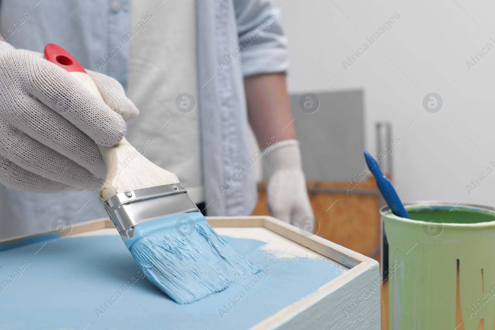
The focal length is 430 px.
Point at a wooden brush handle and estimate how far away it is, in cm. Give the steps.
Position in the image: (120, 153)
Endpoints: (52, 43), (142, 187)
Span in pixels = sqrt((142 - 52)**2 + (187 - 43)**2) = 170 px
Actual span ~ 13.6 cm
Depth = focal length * actual span / span in pixels = 430 * 13.6 / 170 = 34.4 cm
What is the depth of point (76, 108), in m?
0.347
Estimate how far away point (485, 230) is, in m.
0.275
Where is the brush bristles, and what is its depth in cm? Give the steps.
Position in the image: (189, 260)
Endpoints: (129, 249), (259, 272)
Span in pixels = sqrt((259 - 129)**2 + (272 - 249)**2) = 132 px
Actual span ~ 9.1 cm
Depth = focal length * actual span / span in pixels = 430 * 9.1 / 132 = 29.6 cm
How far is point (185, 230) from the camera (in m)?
0.319
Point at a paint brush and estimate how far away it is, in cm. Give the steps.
Position in the image: (159, 217)
Endpoints: (44, 49), (213, 293)
Span in pixels = sqrt((213 - 44)**2 + (293 - 49)**2) = 297 px
Actual span ~ 21.5 cm
Depth = focal length * actual span / span in pixels = 430 * 21.5 / 297 = 31.1 cm
